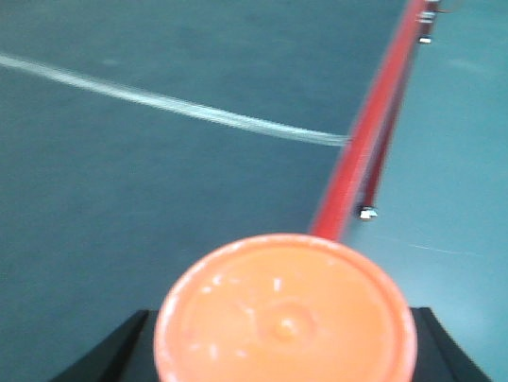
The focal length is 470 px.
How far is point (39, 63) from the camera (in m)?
0.799
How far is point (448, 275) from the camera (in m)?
1.524
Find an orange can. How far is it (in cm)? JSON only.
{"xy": [285, 341], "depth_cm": 8.9}
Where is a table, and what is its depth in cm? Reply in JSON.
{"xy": [127, 189], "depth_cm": 60.2}
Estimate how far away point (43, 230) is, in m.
0.543
